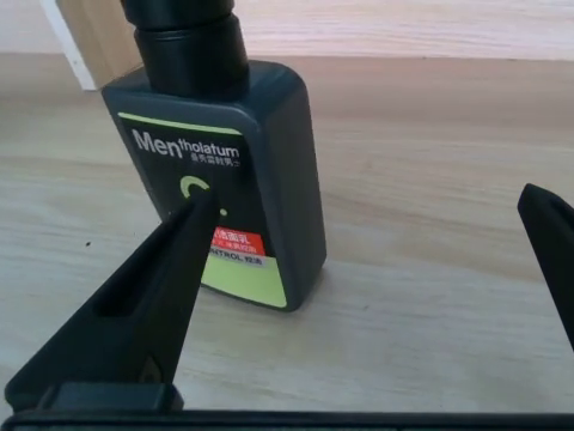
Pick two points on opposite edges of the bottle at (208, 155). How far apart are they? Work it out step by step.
Real span: about 6.8 cm
Opposite edges: (144, 186), (308, 107)
Span in pixels = sqrt((308 - 144)^2 + (186 - 107)^2) = 182 px
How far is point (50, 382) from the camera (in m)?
0.062
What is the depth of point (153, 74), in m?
0.118
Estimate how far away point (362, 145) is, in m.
0.280
